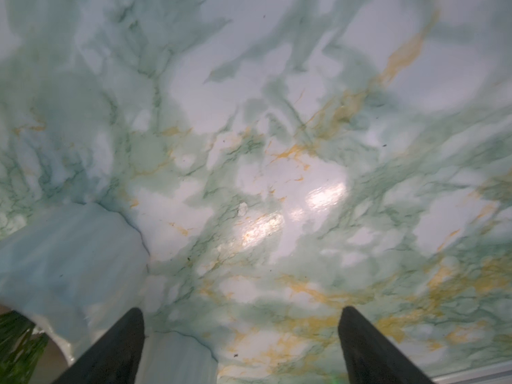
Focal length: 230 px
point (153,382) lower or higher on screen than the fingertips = lower
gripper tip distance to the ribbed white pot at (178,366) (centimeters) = 14.7
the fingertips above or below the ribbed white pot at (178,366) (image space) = above
